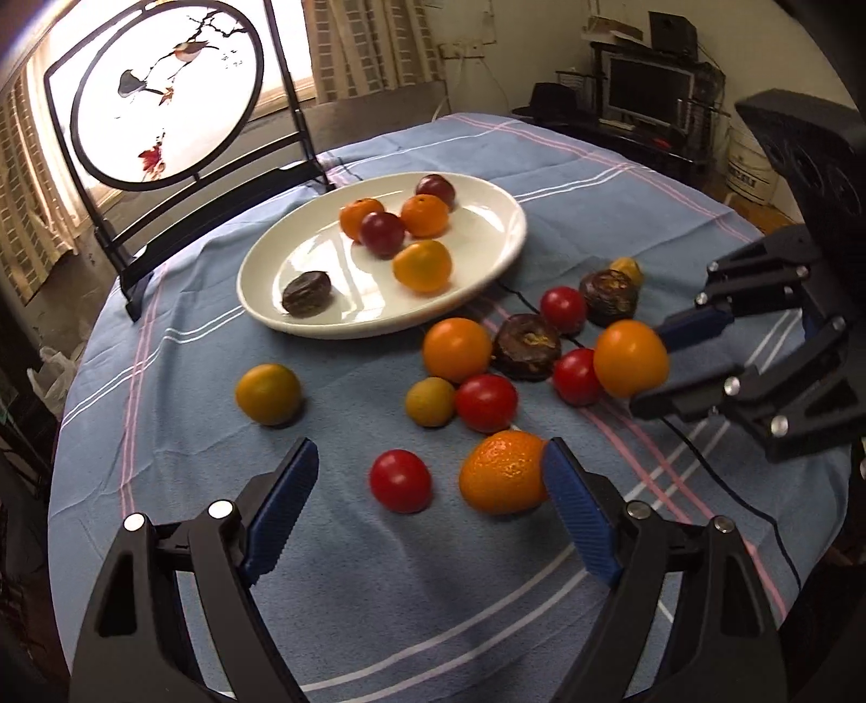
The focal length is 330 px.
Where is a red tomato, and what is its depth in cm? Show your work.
Pixel: (485, 401)
Edge pixels: (454, 397), (516, 408)
Size in pixels = √((516 - 454)² + (408 - 397)²) = 63 px
True size ≈ 3.1 cm
Depth = focal length × true size / size in pixels = 330 × 3.1 / 63 = 16.2 cm
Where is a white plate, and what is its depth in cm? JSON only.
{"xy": [485, 238], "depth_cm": 27.5}
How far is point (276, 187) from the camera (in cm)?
41.4
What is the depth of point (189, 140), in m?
0.29
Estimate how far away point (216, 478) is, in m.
0.17
